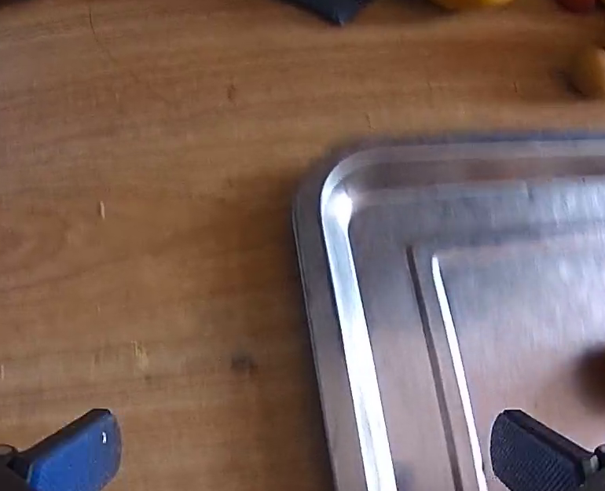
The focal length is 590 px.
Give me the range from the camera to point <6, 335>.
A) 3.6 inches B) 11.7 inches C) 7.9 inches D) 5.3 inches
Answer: C)
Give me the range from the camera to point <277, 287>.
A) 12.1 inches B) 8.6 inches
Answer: B)
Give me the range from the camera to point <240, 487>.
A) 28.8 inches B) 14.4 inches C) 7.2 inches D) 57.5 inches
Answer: C)
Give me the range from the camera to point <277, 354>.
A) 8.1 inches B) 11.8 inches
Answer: A)
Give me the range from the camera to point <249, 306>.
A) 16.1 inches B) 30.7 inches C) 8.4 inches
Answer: C)
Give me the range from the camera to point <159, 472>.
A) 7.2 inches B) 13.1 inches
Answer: A)
